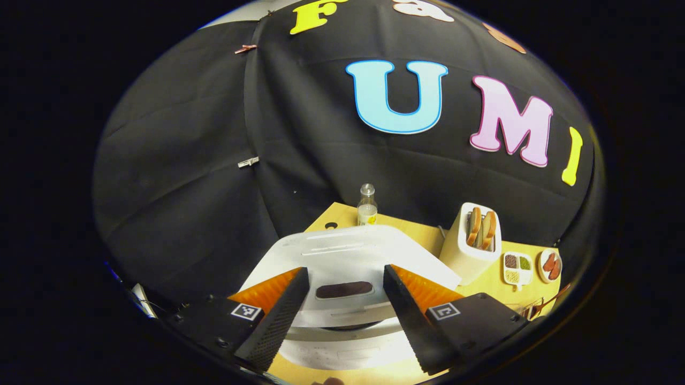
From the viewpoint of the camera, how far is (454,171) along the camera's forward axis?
467 millimetres

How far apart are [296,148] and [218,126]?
1.247 feet

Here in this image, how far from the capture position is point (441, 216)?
22.31 inches

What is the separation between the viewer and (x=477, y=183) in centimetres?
44.3

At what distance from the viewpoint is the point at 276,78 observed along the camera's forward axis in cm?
49.2

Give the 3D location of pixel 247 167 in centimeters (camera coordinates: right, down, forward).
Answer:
(-45.3, -15.9, 70.5)

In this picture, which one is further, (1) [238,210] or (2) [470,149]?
(1) [238,210]

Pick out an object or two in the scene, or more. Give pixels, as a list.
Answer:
- lid [348,251]

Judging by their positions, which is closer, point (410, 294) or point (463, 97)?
point (410, 294)

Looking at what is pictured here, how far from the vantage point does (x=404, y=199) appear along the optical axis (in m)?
0.601

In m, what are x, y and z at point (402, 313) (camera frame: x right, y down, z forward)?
(0.041, 0.091, 0.087)

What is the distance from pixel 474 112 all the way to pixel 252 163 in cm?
90.0

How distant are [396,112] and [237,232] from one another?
0.906 m

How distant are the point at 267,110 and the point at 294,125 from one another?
0.543ft

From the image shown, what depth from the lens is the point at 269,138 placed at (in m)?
0.674

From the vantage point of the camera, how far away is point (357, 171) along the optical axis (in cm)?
62.1

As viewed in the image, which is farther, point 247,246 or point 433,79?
point 247,246

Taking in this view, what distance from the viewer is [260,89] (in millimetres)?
537
